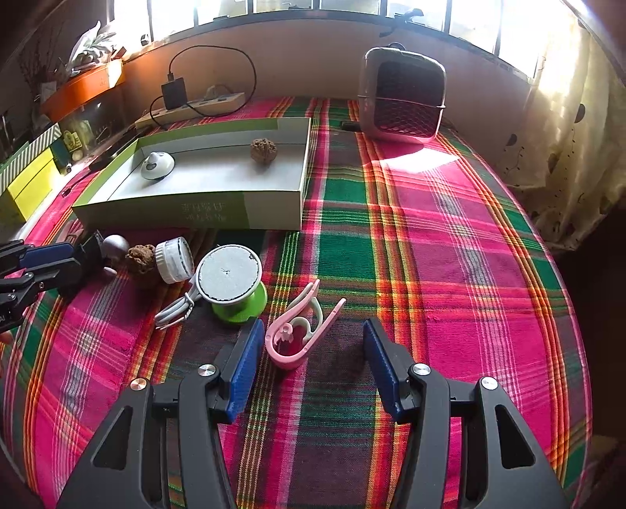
What is the distance between the camera and the pink clip seen at (301, 333)? Reply in plain English.
Answer: It's 11.9 cm away.
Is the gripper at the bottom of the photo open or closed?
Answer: The gripper is open, with a clear gap between its two jaws.
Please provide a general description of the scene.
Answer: The photo shows a table covered with a brightly coloured plaid cloth, seen from above the dark jaws of a gripper. Several small items, a shallow box and an upright appliance-like object with a dark grille rest on the table. Behind it are a pale wall, bright windows and a light curtain with dark spots.
camera to the white cap seen at (174, 259) distance pls
Reply in plain English.
Answer: Roughly 12.5 cm from the viewpoint.
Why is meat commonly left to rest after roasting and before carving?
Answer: Resting allows the juices to settle in the meat, so that less liquid is lost when it is carved.
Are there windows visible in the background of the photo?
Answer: Yes, a row of bright windows runs along the top of the scene.
Identify whichever of the spot at pixel (186, 203) and the spot at pixel (350, 85) lies farther from the camera. Reply in plain English.
Answer: The spot at pixel (350, 85) is deeper.
